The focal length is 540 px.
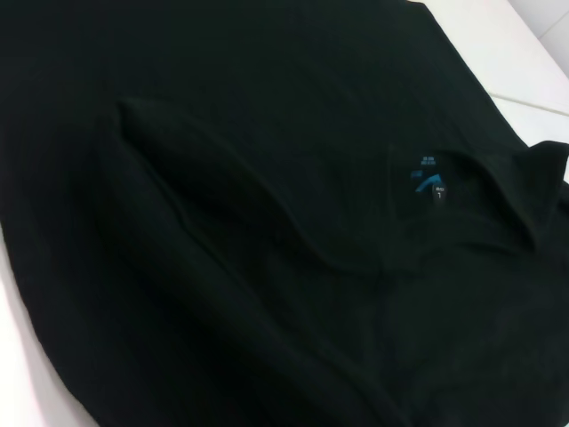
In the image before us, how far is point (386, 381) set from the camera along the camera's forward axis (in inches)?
10.09

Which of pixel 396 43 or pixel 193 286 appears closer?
pixel 193 286

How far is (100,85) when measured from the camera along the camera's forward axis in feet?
0.857

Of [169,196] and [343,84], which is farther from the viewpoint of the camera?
[343,84]

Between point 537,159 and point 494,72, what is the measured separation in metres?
0.212

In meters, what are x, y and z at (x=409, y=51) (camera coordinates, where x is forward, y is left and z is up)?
(0.511, -0.123, 0.155)

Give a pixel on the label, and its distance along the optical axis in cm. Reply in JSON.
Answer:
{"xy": [428, 178], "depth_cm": 39.2}

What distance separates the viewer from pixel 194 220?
0.809ft

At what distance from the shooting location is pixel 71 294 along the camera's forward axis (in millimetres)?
195

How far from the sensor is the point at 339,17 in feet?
1.524

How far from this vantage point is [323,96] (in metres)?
0.377

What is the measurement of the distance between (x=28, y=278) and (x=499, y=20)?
79.4 centimetres

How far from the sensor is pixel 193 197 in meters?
0.253

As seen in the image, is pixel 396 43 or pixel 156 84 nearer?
pixel 156 84

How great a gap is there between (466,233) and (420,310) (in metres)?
0.100

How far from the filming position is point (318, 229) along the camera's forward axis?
0.957 feet

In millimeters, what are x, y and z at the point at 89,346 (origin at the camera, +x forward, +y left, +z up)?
(188, 65, -45)

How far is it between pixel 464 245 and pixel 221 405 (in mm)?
228
